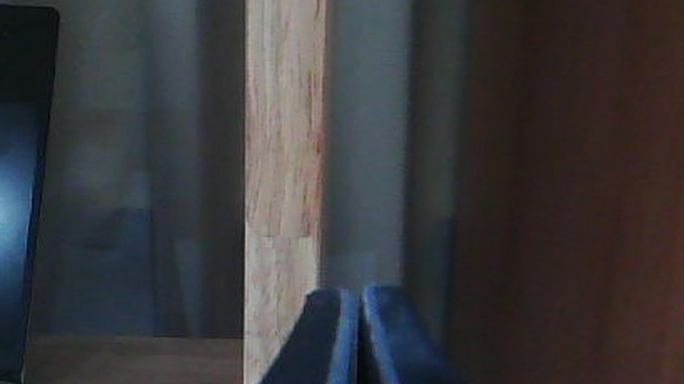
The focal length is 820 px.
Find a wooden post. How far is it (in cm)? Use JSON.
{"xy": [287, 69], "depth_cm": 22.6}
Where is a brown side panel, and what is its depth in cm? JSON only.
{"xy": [654, 151], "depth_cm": 37.1}
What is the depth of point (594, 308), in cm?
43.2
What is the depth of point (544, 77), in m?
0.506
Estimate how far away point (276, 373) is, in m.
0.090
